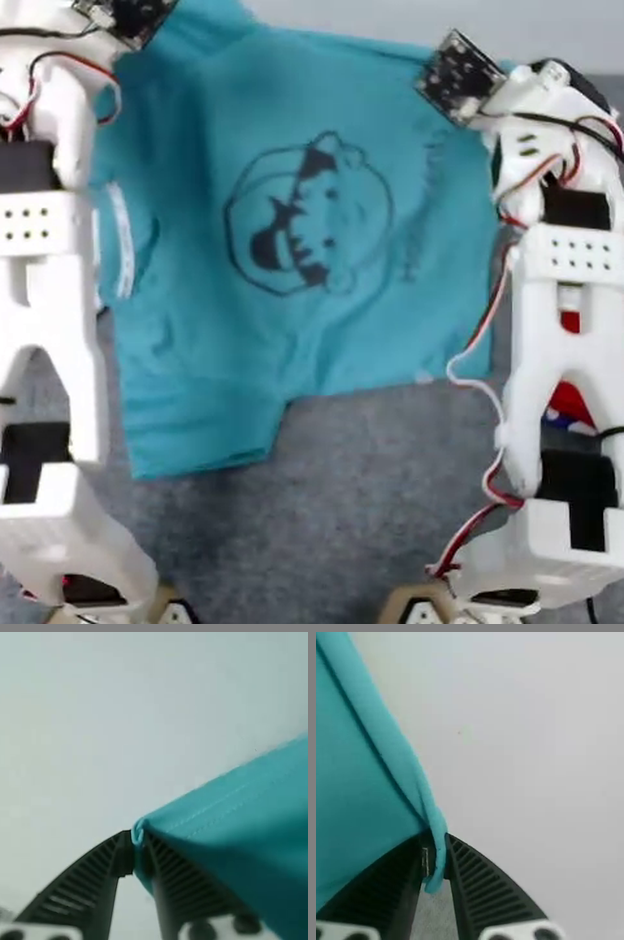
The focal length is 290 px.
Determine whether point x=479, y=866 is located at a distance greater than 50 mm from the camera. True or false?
True

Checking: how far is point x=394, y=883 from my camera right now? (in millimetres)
94

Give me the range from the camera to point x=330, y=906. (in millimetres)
79

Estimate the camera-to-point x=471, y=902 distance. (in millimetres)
88

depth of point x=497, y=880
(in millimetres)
96

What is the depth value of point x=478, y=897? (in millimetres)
90

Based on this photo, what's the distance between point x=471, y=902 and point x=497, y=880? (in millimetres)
13

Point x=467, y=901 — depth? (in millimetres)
88

